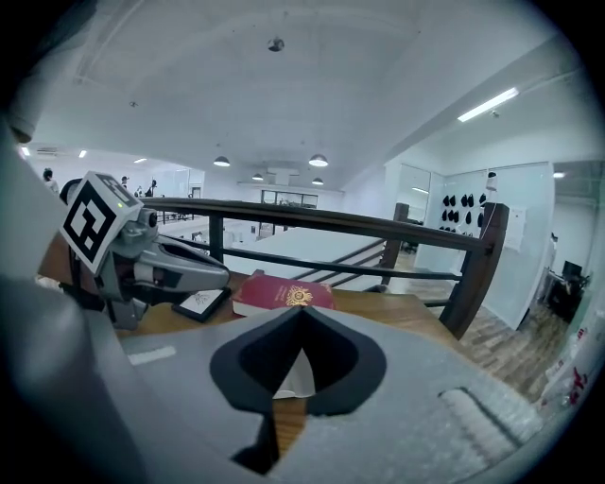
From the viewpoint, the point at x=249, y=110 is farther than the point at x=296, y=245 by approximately 1.6 feet.
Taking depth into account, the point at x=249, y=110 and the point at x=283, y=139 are 4.5 feet apart.
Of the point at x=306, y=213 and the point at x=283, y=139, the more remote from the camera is the point at x=283, y=139.
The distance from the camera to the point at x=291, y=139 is 12.4 feet.
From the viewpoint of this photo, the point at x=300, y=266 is 2.1 feet away.
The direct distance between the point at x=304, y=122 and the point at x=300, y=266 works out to 13.0 feet.
